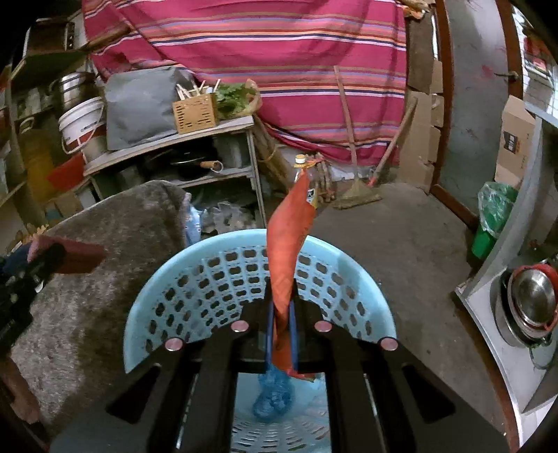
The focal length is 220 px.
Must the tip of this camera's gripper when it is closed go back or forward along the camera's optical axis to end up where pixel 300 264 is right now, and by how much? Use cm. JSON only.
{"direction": "forward", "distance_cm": 13.6}

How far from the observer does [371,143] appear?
3.949 ft

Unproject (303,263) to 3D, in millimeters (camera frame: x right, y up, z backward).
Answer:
(29, -43, -263)

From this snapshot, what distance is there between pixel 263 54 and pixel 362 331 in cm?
116.4

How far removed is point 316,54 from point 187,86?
685 mm

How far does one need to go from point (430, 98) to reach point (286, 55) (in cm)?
95.4

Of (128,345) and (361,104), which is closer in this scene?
(128,345)

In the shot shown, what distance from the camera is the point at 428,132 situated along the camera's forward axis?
1078 mm

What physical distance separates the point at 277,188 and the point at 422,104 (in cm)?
114.4

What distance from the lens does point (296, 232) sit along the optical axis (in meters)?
0.10

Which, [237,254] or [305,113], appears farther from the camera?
[305,113]

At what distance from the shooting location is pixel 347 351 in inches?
2.39

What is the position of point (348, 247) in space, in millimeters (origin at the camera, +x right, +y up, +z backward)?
(315, -83, -952)

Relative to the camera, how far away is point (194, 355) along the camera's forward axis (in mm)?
64

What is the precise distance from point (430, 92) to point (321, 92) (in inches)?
30.05

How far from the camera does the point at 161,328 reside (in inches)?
7.62

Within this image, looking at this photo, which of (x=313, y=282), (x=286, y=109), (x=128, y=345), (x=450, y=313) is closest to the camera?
(x=128, y=345)

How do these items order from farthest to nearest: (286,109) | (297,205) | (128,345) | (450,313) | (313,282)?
(286,109) → (450,313) → (313,282) → (128,345) → (297,205)

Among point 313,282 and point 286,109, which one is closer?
point 313,282

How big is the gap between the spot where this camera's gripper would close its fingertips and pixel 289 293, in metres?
0.03

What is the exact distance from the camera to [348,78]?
37.40 inches

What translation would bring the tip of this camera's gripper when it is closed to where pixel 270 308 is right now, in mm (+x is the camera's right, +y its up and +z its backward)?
(-5, 2, 40)

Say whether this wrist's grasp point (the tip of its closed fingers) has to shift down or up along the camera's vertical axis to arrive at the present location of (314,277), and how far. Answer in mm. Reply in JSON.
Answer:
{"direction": "down", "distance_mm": 24}

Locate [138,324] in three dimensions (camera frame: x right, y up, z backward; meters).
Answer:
(-0.139, -0.094, -0.162)

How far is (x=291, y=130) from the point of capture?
3.611 ft

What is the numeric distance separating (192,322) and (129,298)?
9.1 cm

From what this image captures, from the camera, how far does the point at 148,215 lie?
1.117 feet
